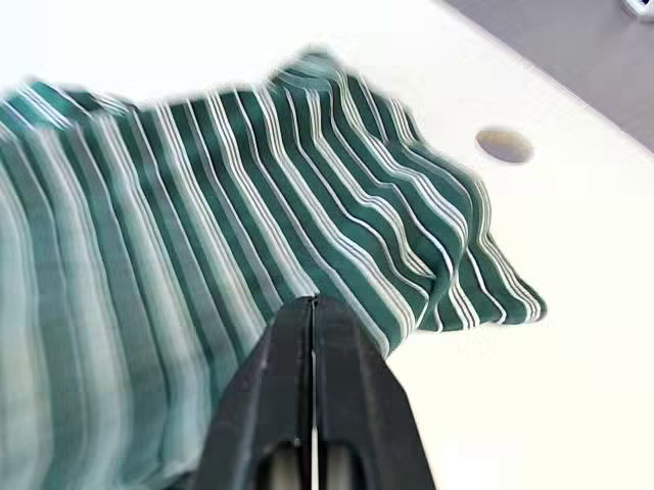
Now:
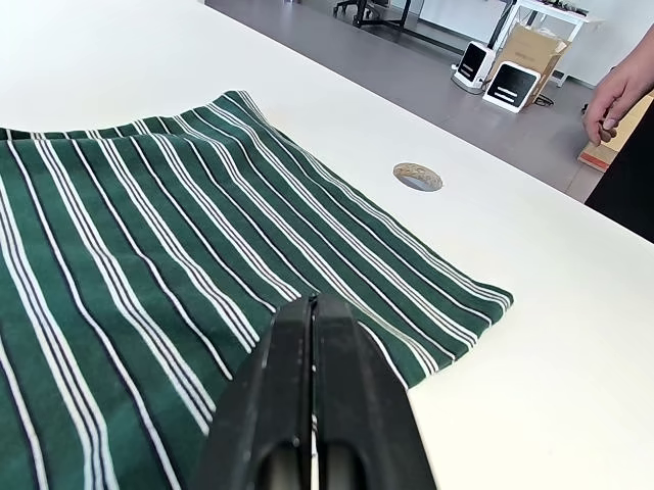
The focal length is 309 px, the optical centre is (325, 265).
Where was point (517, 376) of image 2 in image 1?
[536, 390]
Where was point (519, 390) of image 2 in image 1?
[532, 403]
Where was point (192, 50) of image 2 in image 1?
out of view
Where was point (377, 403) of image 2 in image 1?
on the gripper
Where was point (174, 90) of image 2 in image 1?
[277, 47]
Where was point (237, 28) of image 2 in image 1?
out of view
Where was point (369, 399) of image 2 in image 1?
on the gripper
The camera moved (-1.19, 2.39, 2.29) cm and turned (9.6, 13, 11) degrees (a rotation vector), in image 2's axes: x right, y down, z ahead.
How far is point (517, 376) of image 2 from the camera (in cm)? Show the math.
Same point in image 1: (536, 390)
Lens distortion: small
Without the rotation = (536, 390) rotated by (-9.6, -13, -11) degrees = (479, 399)
Disparity in x = 479 - 517 = -38 px
Pixels from centre = 479 - 325 = 154 px
Depth = (focal length * move right - pixels from centre * move ahead) / disparity = (309 * (-1.19) - 154 * 2.29) / (-38) = (-367.71 - 352.66) / (-38) = -720.37 / (-38) = 19.0 cm
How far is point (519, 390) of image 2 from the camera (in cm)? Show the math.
Same point in image 1: (532, 403)
Lens distortion: small
Without the rotation = (532, 403) rotated by (-9.6, -13, -11) degrees = (479, 413)
Disparity in x = 479 - 519 = -40 px
Pixels from centre = 479 - 325 = 154 px
Depth = (focal length * move right - pixels from centre * move ahead) / disparity = (309 * (-1.19) - 154 * 2.29) / (-40) = (-367.71 - 352.66) / (-40) = -720.37 / (-40) = 18.0 cm
